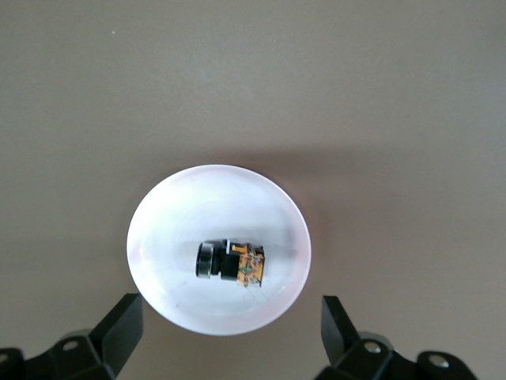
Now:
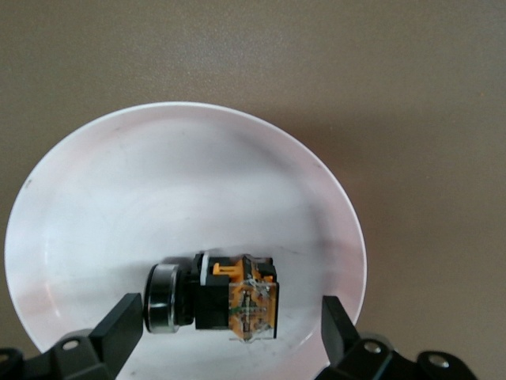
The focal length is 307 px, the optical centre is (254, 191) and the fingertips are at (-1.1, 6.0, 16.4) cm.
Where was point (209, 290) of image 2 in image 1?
[230, 257]
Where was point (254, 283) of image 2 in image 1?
[252, 255]
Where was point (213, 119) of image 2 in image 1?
[238, 173]
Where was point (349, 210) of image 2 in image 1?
[303, 225]
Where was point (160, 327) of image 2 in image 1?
[203, 275]
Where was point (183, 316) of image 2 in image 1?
[215, 269]
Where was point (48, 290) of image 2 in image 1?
[141, 251]
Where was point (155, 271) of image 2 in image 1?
[202, 246]
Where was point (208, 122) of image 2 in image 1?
[235, 174]
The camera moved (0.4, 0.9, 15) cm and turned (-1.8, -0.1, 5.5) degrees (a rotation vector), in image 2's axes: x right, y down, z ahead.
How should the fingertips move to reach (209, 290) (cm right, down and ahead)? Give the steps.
Match in image 1: (230, 257)
Lens distortion: small
With the camera's turn undone = (230, 257) rotated by (1.8, 0.1, -5.5) degrees = (237, 249)
Disparity in y = 249 − 290 = -41 px
Pixels from centre = 249 − 191 = 58 px
Depth = (focal length × move down − pixels from centre × move ahead) ÷ disparity = (307 × 0.9 − 58 × 15) ÷ (-41) = (276.3 − 870) ÷ (-41) = -593.7 ÷ (-41) = 14.5 cm
Right of the camera = (x − centre x) × depth ÷ focal length = (209 − 254) × 14.5 ÷ 307 = -2.1 cm
Down from the camera = (y − centre y) × depth ÷ focal length = (290 − 191) × 14.5 ÷ 307 = 4.7 cm
Offset = (right, down, depth) − fingertips = (-2.1, 4.7, 14.5) − (-1.1, 6.0, 16.4) = (-1.0, -1.3, -1.9) cm
Would the fingertips close on that exact spot? maybe
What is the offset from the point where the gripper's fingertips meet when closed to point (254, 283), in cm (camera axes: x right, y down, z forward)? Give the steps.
Match in image 1: (252, 255)
Lens distortion: small
With the camera's turn undone = (252, 255) rotated by (1.8, 0.1, -5.5) degrees = (258, 245)
Disparity in y = 245 − 283 = -38 px
Pixels from centre = 245 − 191 = 54 px
Depth = (focal length × move down − pixels from centre × move ahead) ÷ disparity = (307 × 0.9 − 54 × 15) ÷ (-38) = (276.3 − 810) ÷ (-38) = -533.7 ÷ (-38) = 14.0 cm
Right of the camera = (x − centre x) × depth ÷ focal length = (254 − 254) × 14.0 ÷ 307 = 0.0 cm
Down from the camera = (y − centre y) × depth ÷ focal length = (283 − 191) × 14.0 ÷ 307 = 4.2 cm
Offset = (right, down, depth) − fingertips = (0.0, 4.2, 14.0) − (-1.1, 6.0, 16.4) = (1.1, -1.8, -2.4) cm
Would the fingertips close on that exact spot? no
